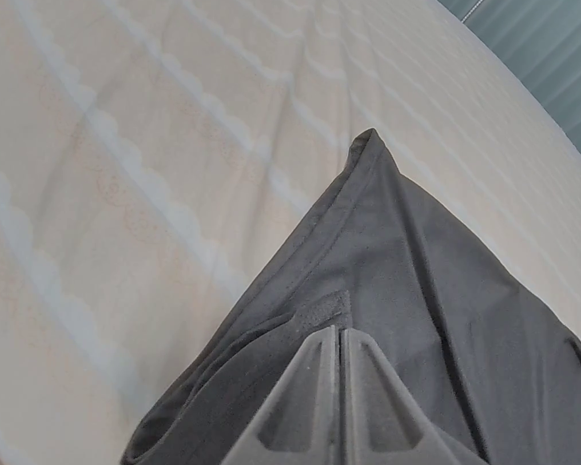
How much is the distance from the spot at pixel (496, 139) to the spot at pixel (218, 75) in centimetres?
46.3 centimetres.
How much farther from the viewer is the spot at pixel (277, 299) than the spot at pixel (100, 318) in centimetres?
3.4 centimetres.
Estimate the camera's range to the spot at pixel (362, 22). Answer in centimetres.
39.8 centimetres.
